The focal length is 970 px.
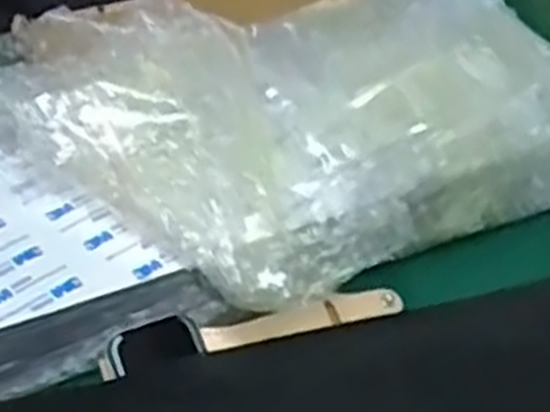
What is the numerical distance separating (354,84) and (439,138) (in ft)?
0.232

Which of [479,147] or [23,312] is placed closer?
[23,312]

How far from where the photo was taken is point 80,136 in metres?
0.428

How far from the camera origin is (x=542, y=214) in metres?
0.472

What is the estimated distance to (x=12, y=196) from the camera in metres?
0.433

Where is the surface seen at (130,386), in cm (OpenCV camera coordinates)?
(-5.8, 7.2, 38.4)

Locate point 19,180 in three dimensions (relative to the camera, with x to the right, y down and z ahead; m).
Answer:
(-0.117, -0.012, 0.438)

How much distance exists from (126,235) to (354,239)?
0.097 meters

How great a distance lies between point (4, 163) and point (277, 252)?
5.60 inches

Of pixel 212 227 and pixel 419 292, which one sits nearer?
pixel 212 227

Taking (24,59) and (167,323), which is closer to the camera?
(167,323)

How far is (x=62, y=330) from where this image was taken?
38.7 centimetres

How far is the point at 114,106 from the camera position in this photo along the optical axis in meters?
0.440

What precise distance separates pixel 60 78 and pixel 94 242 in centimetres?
8.5

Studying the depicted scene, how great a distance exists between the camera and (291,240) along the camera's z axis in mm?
399

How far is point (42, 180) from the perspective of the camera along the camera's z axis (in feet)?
1.432

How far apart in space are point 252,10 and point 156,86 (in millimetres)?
85

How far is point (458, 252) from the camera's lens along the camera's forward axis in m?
0.461

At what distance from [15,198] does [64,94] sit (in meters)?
0.052

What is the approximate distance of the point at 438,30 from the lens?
18.83 inches

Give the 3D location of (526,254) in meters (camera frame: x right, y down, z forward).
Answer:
(0.119, 0.023, 0.465)
